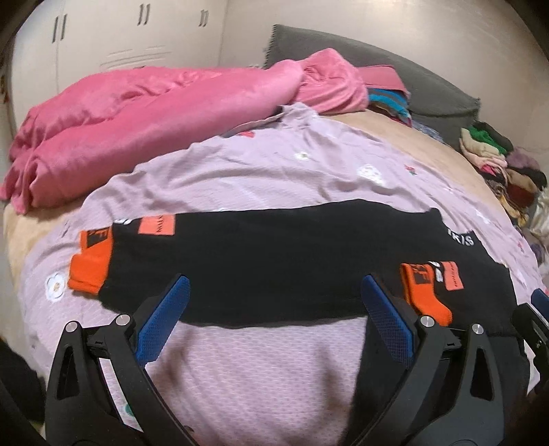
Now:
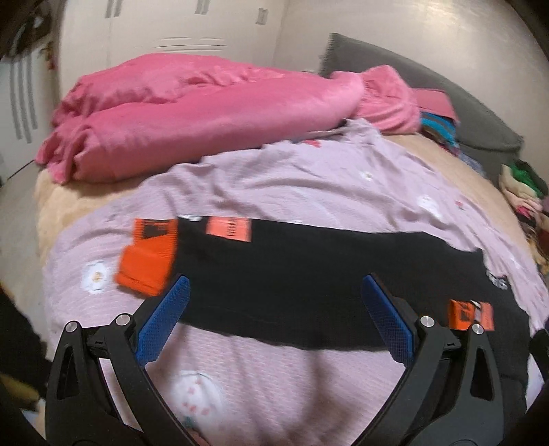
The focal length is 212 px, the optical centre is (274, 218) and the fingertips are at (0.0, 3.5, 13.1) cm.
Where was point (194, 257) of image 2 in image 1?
[129, 256]
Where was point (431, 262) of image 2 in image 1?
[371, 228]
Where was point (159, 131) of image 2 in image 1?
[95, 149]
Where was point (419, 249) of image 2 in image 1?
[356, 217]
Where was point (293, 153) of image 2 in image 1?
[222, 146]
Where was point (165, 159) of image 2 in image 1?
[104, 173]
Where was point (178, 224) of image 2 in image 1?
[113, 229]
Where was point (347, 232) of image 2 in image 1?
[272, 211]
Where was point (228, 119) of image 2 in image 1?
[157, 126]
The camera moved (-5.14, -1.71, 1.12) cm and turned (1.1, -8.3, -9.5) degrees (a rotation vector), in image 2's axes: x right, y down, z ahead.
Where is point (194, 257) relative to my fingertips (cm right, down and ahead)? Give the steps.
Match in image 1: (129, 256)
Lens distortion: too large to triangulate
Depth by eye ≈ 18.2 cm
Right of the camera ≈ -7.3 cm
Down from the camera ≈ 3.6 cm
From the fingertips = (right, down, depth) - fingertips = (-7.3, 3.6, 18.2) - (0.0, 3.5, 13.1) = (-7.3, 0.1, 5.1) cm
If I closed now, would that point be between the fingertips? no
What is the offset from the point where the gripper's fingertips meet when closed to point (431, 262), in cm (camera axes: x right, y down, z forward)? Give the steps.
Match in image 1: (371, 228)
Lens distortion: too large to triangulate
Depth by eye ≈ 21.6 cm
Right of the camera ≈ 20.5 cm
Down from the camera ≈ 5.7 cm
From the fingertips = (right, down, depth) - fingertips = (20.5, 5.7, 21.6) - (0.0, 3.5, 13.1) = (20.5, 2.2, 8.5) cm
If I closed now, would that point be between the fingertips? no
